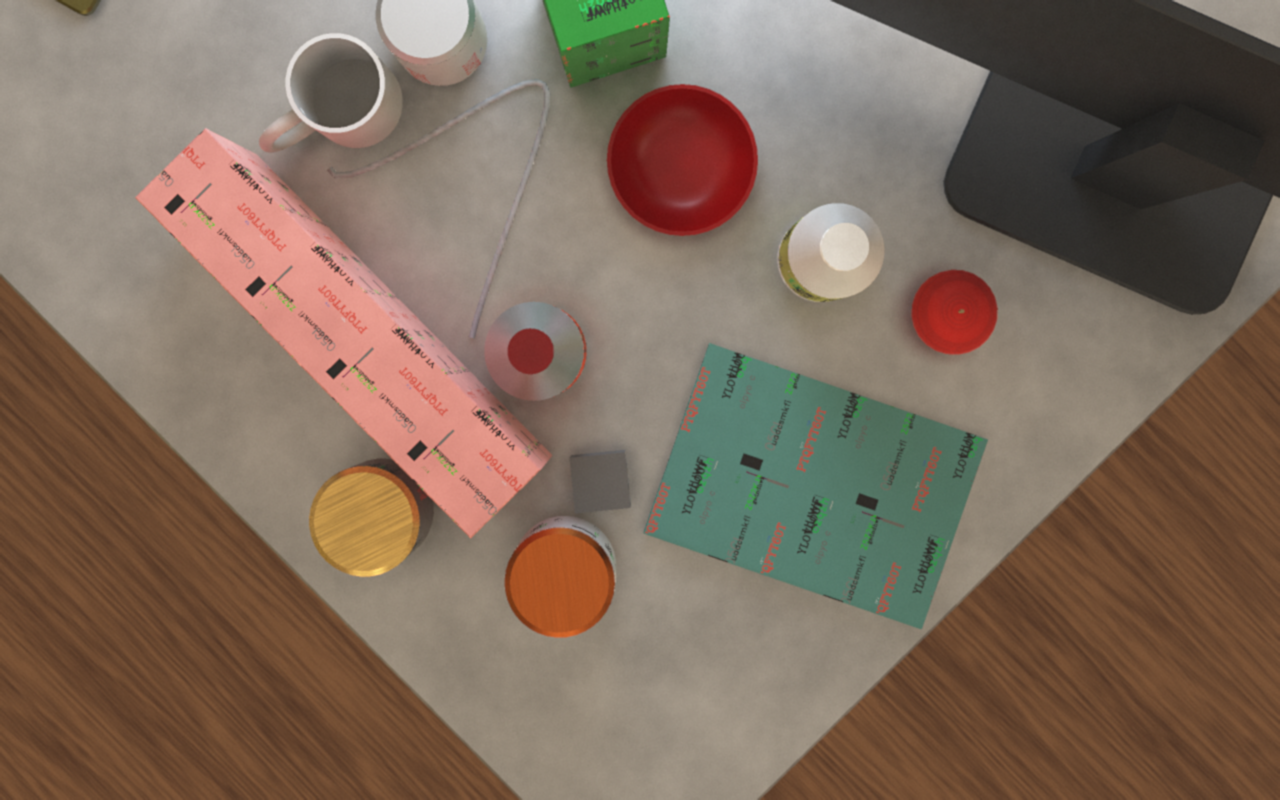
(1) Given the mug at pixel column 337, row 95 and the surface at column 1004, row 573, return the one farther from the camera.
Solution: The surface at column 1004, row 573.
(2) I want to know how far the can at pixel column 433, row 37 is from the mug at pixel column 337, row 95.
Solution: 0.14 meters.
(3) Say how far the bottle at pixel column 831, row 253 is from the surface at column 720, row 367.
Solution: 0.20 meters.
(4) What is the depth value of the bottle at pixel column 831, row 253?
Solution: 1.37 meters.
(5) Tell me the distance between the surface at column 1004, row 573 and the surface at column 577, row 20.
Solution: 1.15 meters.
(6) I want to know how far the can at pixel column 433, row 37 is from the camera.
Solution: 1.43 meters.
